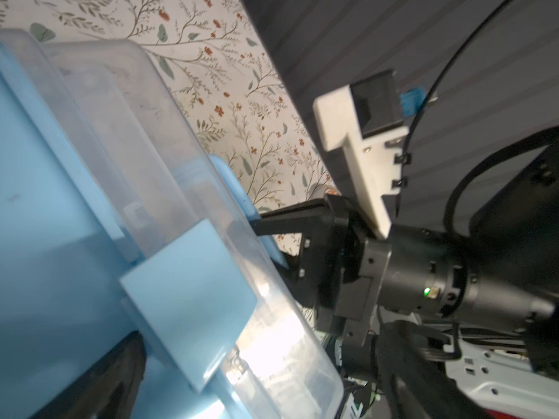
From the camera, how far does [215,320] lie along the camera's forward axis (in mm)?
106

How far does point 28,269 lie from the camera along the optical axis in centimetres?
8.7

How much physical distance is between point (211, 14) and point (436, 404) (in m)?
0.537

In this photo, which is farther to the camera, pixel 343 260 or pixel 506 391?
pixel 506 391

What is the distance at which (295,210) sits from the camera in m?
0.185

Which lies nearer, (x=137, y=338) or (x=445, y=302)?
(x=137, y=338)

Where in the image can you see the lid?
(149, 173)

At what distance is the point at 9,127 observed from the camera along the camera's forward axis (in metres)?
0.094

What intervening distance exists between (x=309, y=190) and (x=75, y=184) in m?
0.406

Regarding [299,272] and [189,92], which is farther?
[189,92]

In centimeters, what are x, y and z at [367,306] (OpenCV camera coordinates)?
(4.9, 5.0, 13.6)

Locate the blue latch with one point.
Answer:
[189, 308]

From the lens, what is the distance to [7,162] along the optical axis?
9.1 cm

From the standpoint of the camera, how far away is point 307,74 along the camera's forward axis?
1.829 feet

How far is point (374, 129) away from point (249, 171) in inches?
10.09

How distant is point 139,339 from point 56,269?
0.158 ft

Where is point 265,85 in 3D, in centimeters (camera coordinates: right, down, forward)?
(-3.0, -23.3, 47.1)

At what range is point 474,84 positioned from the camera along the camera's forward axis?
423 millimetres

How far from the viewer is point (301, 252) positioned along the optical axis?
166 millimetres
